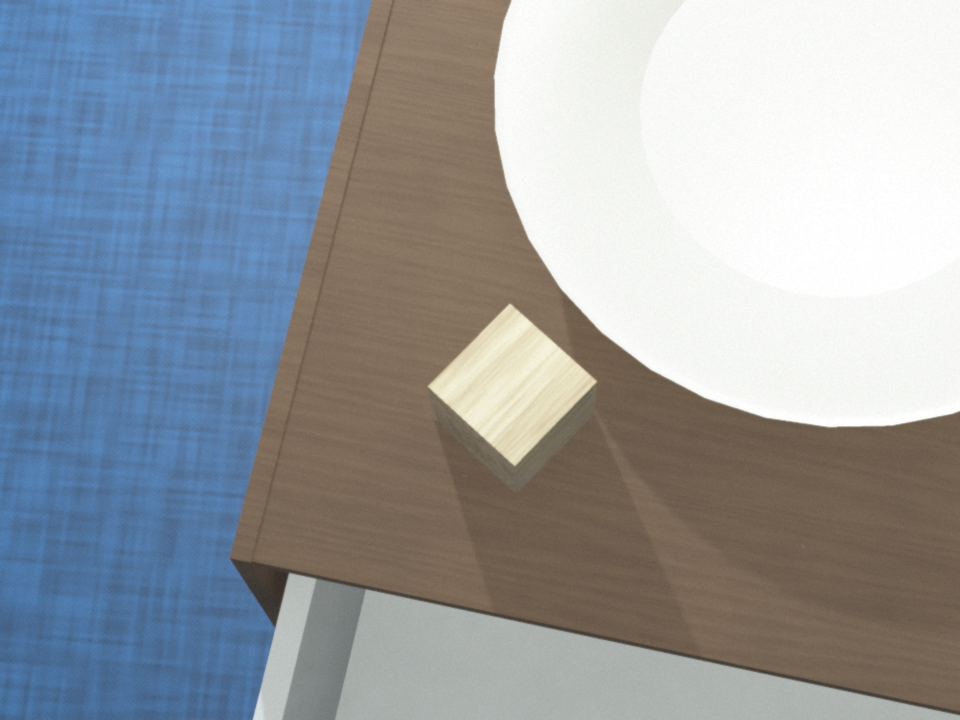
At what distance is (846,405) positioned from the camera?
1.959 ft

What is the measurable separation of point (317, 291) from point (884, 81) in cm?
17.1

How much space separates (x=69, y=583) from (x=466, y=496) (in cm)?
37.7

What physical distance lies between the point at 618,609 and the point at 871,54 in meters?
0.175

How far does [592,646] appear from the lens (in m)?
0.757

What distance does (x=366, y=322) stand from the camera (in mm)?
626

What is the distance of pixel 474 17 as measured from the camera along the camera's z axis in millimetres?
652

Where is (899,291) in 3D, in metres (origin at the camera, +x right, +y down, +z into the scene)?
(0.116, -0.019, 0.619)

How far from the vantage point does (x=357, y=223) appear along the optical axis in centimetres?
63.5

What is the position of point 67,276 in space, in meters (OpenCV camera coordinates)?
(-0.180, -0.036, 0.983)

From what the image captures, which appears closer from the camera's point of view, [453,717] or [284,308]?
[453,717]

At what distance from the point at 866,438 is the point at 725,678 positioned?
0.545 ft

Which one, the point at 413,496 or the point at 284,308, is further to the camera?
the point at 284,308

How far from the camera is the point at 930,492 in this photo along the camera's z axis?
1.993 feet

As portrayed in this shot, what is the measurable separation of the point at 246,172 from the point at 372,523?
0.413 metres

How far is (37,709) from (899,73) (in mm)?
475

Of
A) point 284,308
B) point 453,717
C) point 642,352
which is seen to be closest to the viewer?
point 642,352

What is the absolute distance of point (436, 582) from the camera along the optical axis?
1.982 feet

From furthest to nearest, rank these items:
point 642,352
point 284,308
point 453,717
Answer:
1. point 284,308
2. point 453,717
3. point 642,352

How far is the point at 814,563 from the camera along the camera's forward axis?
0.603 m

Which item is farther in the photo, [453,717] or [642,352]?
[453,717]

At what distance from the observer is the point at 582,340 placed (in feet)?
2.043

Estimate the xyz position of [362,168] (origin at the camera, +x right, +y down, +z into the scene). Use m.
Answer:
(-0.033, -0.054, 0.639)
